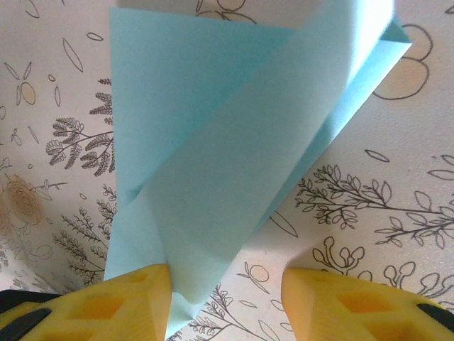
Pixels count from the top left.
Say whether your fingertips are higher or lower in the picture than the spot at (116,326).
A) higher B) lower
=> A
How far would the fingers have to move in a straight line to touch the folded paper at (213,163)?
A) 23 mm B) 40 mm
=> B
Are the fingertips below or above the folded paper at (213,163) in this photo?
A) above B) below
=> B
